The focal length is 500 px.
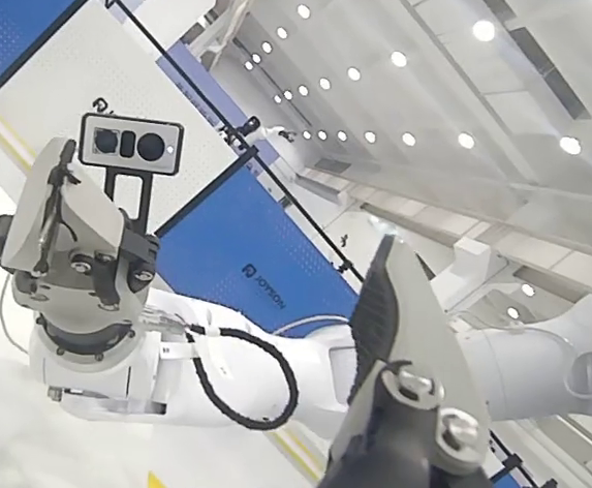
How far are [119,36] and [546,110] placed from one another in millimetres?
4079

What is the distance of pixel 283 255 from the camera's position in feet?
10.690

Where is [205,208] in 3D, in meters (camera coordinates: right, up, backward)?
(-0.553, 0.222, -3.093)

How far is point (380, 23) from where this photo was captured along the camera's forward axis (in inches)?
223.32

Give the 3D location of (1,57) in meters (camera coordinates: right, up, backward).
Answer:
(-1.670, 1.098, -2.499)

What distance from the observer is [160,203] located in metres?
3.013

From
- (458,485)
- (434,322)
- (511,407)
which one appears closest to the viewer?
(458,485)

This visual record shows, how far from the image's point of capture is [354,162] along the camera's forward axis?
7.014m

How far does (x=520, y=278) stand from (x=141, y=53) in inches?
201.73

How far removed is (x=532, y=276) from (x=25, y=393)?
6.425m

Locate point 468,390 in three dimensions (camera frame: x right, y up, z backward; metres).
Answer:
(0.031, -0.027, -0.104)

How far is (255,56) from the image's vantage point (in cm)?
637.1

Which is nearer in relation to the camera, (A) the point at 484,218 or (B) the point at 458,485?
(B) the point at 458,485

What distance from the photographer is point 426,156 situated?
22.787ft

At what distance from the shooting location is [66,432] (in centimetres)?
42.2

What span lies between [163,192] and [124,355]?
282.1 centimetres

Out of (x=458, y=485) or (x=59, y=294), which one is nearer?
(x=458, y=485)

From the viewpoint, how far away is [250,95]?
6.473m

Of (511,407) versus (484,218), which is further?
(484,218)

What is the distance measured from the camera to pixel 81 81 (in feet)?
8.696

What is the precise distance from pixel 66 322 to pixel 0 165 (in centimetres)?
257.3

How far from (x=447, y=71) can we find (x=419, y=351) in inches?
237.19

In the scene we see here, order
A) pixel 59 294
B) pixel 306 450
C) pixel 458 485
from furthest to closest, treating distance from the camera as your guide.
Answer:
pixel 306 450 → pixel 59 294 → pixel 458 485
